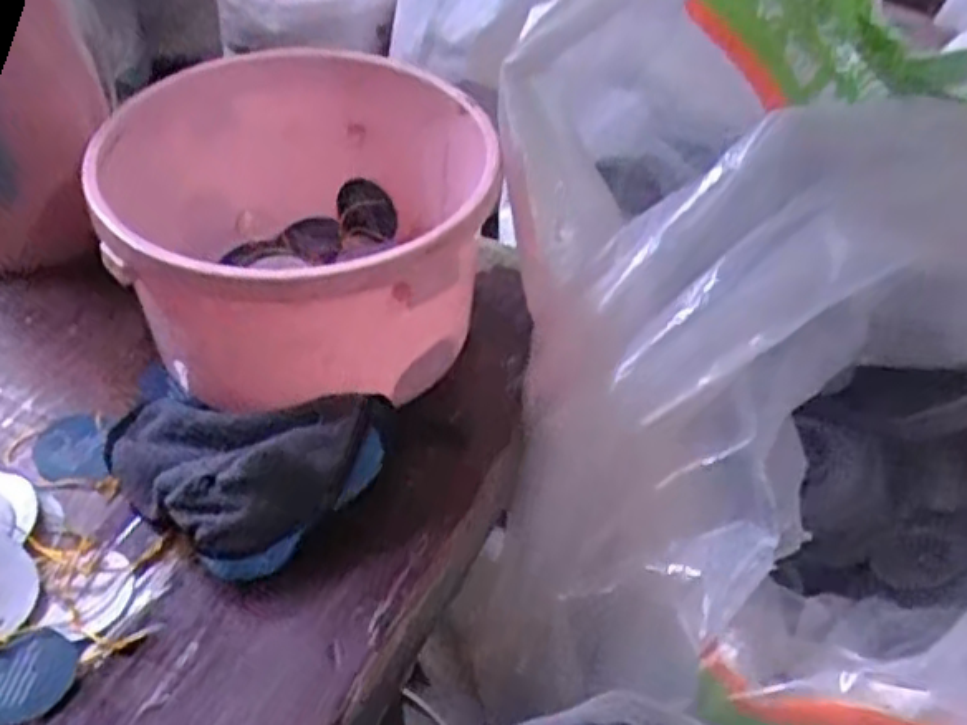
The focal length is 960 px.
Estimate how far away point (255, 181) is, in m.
0.513
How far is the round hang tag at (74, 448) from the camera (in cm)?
54.6
